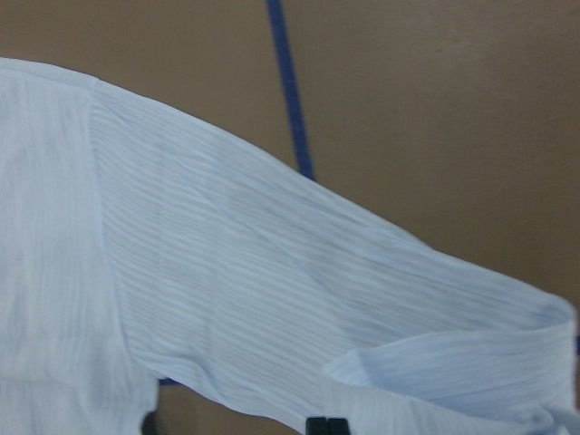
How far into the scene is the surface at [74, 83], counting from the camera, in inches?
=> 12.7 in or so.
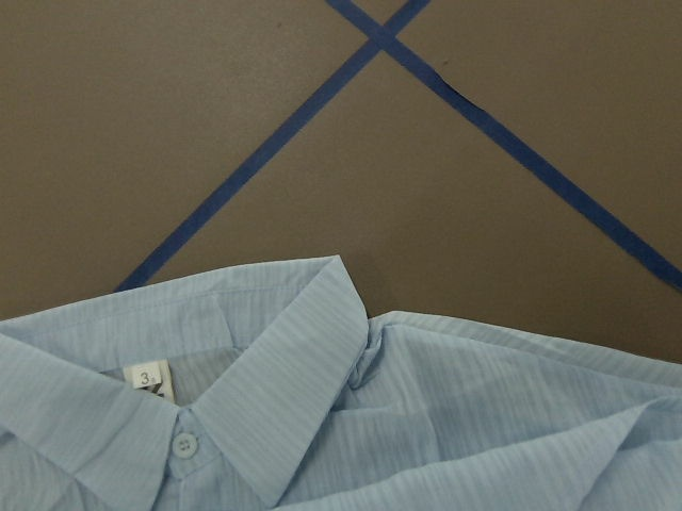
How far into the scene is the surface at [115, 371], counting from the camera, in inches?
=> 10.2 in or so.
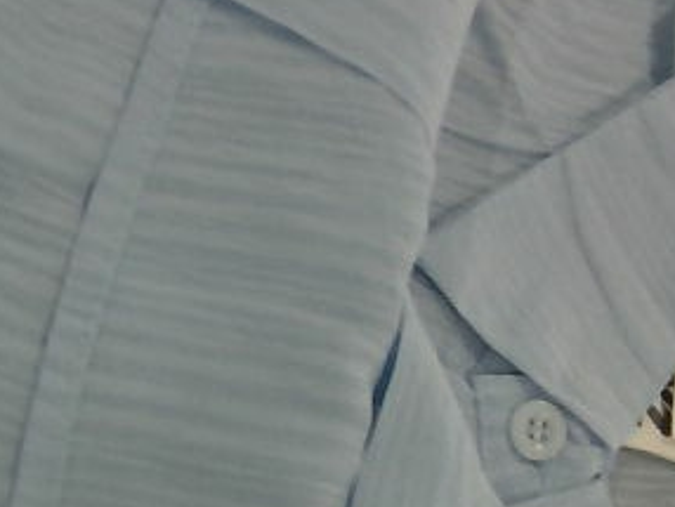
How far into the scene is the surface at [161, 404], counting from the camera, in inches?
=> 7.5 in or so.
